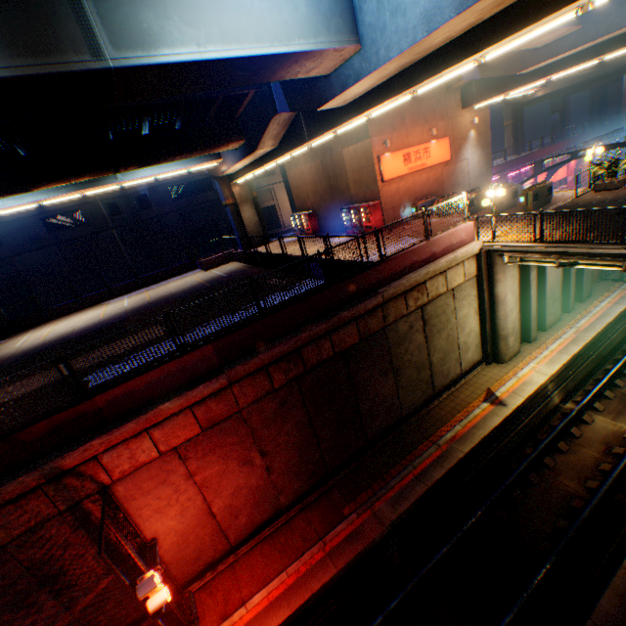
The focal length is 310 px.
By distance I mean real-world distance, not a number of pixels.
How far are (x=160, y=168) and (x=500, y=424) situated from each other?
82.3 ft

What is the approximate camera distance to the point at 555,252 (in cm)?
1166

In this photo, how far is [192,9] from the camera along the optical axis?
7.43 meters

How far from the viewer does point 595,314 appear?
1725 centimetres

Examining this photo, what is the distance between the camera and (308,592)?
29.6ft

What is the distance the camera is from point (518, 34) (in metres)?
7.76

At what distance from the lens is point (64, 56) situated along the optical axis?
651 centimetres

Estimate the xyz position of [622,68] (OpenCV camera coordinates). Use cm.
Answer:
(3622, -2856, 3662)

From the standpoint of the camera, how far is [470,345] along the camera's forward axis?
15.2m

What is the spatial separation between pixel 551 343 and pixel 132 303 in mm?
25766

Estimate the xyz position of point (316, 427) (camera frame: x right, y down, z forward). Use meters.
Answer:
(0.12, 4.16, 11.32)

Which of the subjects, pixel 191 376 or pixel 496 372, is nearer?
pixel 191 376

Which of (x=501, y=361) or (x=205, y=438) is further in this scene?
(x=501, y=361)

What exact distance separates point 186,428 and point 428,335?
10.00 m

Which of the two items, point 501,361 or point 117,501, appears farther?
point 501,361

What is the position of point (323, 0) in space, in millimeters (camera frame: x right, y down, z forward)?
(292, -8892, 8906)

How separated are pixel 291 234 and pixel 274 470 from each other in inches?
1056

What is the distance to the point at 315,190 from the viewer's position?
26.7 metres

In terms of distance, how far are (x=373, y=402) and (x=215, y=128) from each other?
684 inches

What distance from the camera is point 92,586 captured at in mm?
8477

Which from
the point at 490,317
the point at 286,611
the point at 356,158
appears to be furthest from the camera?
the point at 356,158

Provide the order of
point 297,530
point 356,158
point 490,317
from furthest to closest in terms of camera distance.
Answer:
point 356,158
point 490,317
point 297,530

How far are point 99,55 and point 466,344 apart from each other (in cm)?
1614
